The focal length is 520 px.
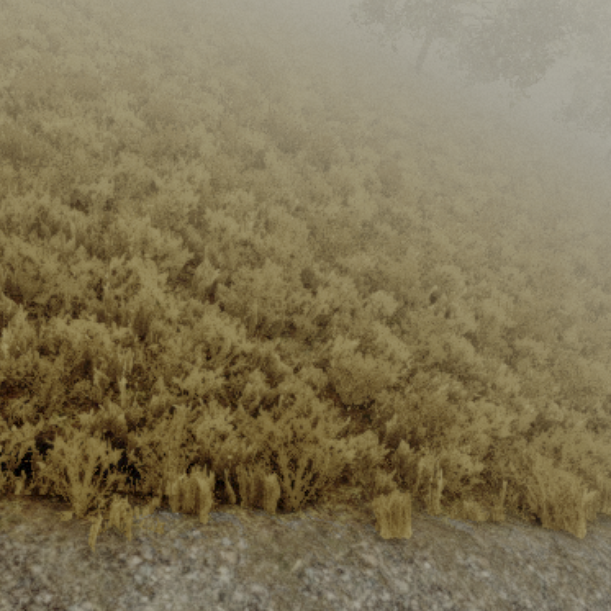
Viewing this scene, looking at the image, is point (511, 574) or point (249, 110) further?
point (249, 110)

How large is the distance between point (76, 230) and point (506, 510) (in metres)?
5.18

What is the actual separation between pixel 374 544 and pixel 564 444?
2957mm

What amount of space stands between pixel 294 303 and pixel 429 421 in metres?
2.07

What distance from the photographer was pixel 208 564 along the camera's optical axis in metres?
2.92

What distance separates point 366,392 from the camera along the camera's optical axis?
525 cm

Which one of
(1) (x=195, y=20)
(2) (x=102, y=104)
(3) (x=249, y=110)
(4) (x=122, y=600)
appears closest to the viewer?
(4) (x=122, y=600)

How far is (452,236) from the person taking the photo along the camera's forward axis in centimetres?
984

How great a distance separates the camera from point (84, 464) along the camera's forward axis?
315 cm

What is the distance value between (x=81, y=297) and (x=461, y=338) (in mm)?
4817

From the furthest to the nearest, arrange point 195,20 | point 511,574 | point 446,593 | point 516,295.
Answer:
point 195,20 → point 516,295 → point 511,574 → point 446,593

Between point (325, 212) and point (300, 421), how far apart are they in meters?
4.98

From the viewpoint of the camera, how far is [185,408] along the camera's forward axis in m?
4.18

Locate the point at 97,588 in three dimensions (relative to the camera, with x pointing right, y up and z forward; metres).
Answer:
(-1.08, -1.48, 2.56)

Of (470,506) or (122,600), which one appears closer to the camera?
(122,600)

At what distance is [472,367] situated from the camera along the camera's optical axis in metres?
6.66

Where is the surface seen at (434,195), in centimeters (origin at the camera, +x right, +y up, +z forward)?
(327, 267, 1371)

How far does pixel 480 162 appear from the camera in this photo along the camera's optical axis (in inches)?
721

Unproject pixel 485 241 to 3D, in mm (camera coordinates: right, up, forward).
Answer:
(3618, 1210, 10789)

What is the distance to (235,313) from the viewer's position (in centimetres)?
592

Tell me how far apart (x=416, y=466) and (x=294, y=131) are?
363 inches

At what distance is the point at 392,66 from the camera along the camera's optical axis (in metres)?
31.0

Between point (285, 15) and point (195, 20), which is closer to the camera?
point (195, 20)
